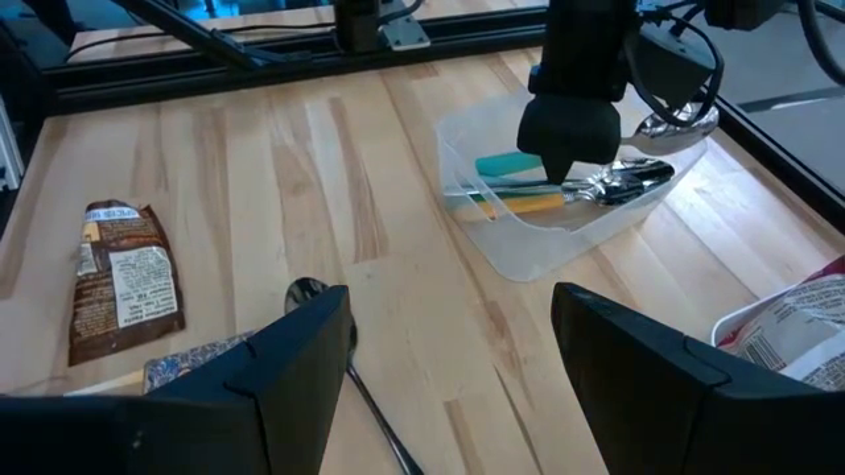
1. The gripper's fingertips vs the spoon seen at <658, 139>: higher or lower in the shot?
Lower.
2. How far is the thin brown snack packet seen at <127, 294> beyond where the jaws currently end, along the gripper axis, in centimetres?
19.0 centimetres.
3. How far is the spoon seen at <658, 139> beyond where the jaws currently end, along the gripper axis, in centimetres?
24.2 centimetres.
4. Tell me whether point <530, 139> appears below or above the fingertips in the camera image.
Above.
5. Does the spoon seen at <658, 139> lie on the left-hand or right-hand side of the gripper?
Right.
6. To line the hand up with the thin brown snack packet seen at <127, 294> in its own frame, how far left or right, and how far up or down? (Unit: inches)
9.2 inches to the left, then 4.0 inches down.
